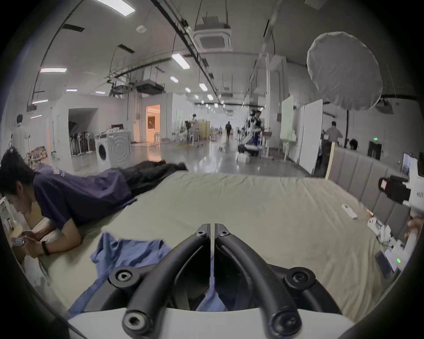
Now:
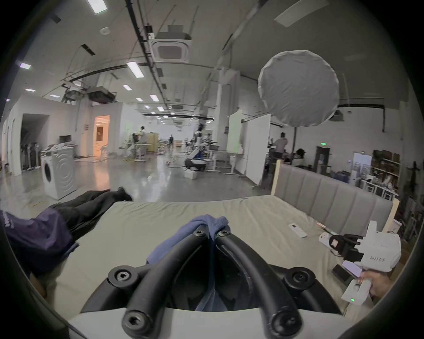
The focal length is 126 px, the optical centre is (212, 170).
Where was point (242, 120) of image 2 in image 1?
[294, 107]
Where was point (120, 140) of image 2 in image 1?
[173, 127]
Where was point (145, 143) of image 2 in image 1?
[198, 130]
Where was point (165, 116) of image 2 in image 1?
[216, 105]
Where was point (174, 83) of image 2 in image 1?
[221, 72]
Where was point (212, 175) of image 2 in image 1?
[265, 161]
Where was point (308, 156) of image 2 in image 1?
[361, 151]
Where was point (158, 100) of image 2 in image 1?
[206, 89]
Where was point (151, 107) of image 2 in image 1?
[201, 96]
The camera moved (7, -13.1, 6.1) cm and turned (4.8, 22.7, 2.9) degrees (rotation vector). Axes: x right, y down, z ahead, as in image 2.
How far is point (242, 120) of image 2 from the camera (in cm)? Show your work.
In image 1: (294, 107)
Lens distortion: too large to triangulate
Estimated depth ≈ 423.1 cm
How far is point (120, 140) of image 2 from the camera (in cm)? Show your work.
In image 1: (173, 127)
Lens distortion: too large to triangulate
Estimated depth ≈ 537.8 cm
